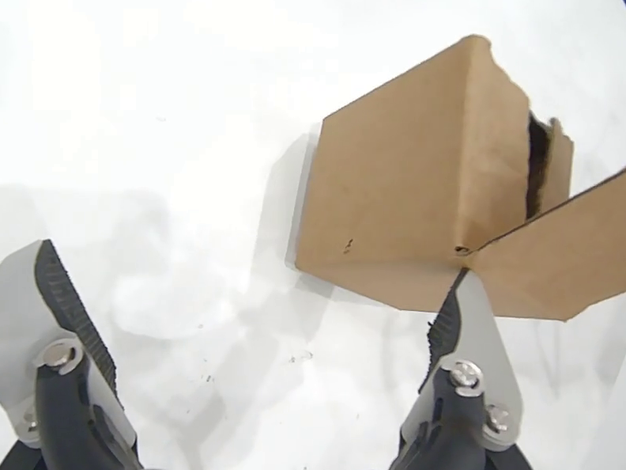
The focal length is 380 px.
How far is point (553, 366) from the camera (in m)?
0.268
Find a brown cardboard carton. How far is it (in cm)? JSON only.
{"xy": [442, 161], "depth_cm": 12.2}
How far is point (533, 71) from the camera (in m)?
0.302
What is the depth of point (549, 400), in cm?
26.2
